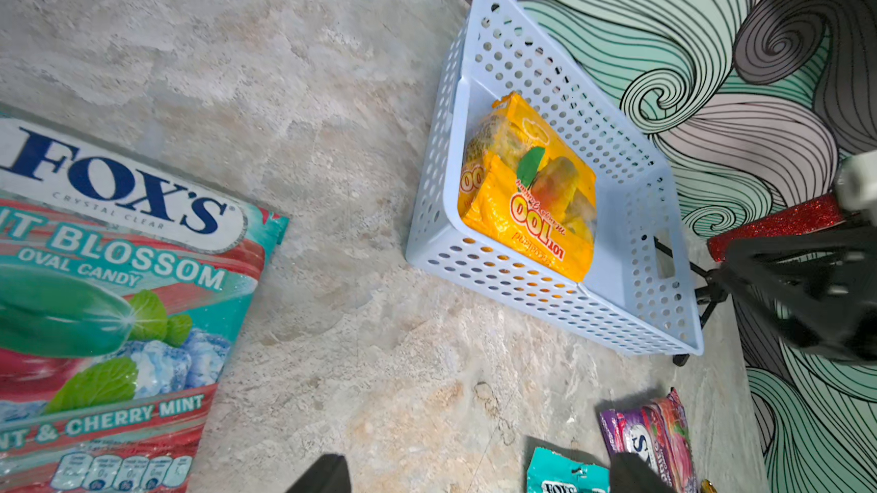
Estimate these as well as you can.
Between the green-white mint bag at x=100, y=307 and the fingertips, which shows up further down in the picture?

the fingertips

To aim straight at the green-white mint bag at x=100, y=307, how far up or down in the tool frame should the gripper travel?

up 1.0 centimeters

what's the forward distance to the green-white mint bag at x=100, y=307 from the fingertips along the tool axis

6.3 centimeters

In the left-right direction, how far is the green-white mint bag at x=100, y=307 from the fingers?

left 16.2 centimeters

